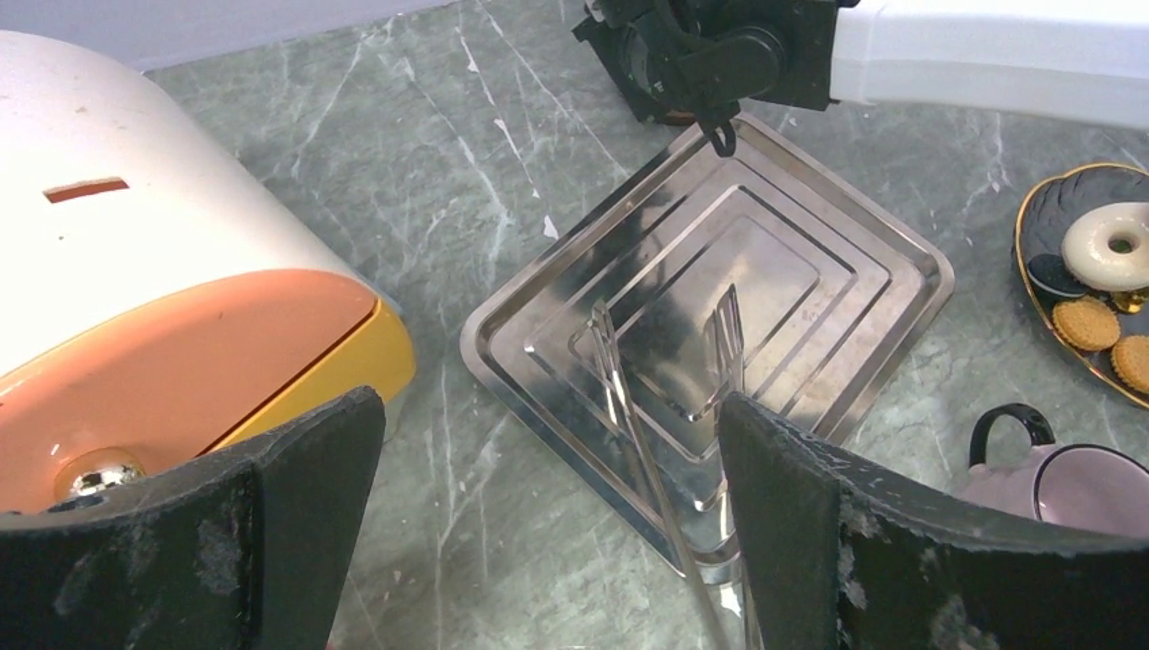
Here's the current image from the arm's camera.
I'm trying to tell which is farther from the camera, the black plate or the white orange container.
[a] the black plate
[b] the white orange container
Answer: a
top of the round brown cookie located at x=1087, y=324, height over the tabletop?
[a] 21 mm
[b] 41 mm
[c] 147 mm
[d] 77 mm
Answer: a
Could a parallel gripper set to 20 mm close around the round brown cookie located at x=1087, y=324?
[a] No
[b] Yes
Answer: a
